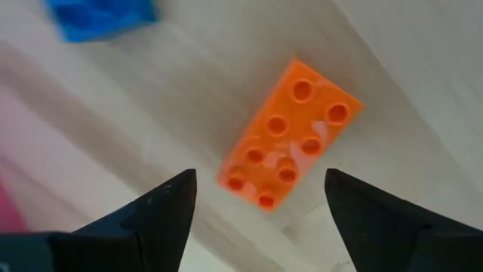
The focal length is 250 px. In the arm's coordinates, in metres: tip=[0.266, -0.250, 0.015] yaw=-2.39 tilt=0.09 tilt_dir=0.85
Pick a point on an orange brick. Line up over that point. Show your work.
Orange brick: at (290, 143)
Where the gripper would land: (266, 180)
Error right in the image ≈ 0.010 m
Error up in the image ≈ 0.018 m
Image right, in the arm's axes = (cos(yaw), sin(yaw)) = (cos(-2.39), sin(-2.39)) = (-0.731, -0.683)
Image up, in the arm's axes = (-sin(yaw), cos(yaw)) = (0.683, -0.731)
Move = error right · image right + error up · image up = 0.010 · (-0.731, -0.683) + 0.018 · (0.683, -0.731) = (0.005, -0.020) m
New position = tip + move = (0.266, -0.250) + (0.005, -0.020) = (0.271, -0.270) m
Length of the move = √(0.005² + (-0.020)²) = 0.021 m
Already lined up (within 0.02 m)? 0.021 ≥ 0.02, so no
